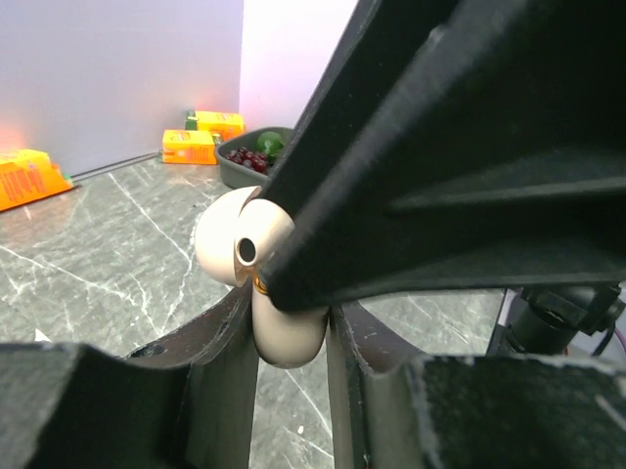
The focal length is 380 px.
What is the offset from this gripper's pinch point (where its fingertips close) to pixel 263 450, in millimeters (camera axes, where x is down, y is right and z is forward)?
(177, -38, 196)

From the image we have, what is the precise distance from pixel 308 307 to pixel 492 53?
63 mm

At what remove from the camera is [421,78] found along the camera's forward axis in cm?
6.1

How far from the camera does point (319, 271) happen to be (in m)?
0.084

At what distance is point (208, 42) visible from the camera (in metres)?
0.820

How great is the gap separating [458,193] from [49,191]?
0.714m

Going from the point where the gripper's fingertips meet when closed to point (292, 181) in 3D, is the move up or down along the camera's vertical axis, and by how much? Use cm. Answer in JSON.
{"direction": "up", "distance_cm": 3.2}

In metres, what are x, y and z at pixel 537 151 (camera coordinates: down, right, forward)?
(-0.015, 0.041, 0.069)

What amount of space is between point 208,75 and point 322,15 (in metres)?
0.283

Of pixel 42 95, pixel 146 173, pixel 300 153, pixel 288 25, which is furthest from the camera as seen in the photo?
pixel 288 25

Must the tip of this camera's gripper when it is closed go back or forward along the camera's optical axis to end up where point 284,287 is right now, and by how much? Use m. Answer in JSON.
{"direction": "back", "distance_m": 0.061}

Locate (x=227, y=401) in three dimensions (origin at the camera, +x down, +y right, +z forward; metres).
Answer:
(0.037, -0.019, 0.085)

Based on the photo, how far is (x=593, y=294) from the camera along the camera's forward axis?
391 millimetres

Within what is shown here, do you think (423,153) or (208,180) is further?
(208,180)

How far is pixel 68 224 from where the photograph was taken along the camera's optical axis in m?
0.576

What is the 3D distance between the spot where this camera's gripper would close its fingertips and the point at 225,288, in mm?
382

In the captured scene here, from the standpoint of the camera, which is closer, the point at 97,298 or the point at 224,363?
the point at 224,363

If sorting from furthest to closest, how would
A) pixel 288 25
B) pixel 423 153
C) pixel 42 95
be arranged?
pixel 288 25
pixel 42 95
pixel 423 153

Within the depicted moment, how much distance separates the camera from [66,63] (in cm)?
62.4

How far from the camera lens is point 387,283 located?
0.087 m

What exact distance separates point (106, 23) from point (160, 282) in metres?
0.473

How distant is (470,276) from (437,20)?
51 mm

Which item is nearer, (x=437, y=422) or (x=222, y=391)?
(x=437, y=422)

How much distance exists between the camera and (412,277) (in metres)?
0.086

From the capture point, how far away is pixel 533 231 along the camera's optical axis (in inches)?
3.23

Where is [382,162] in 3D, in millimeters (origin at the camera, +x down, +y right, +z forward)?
(-13, 13, 68)

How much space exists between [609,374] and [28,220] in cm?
70.1
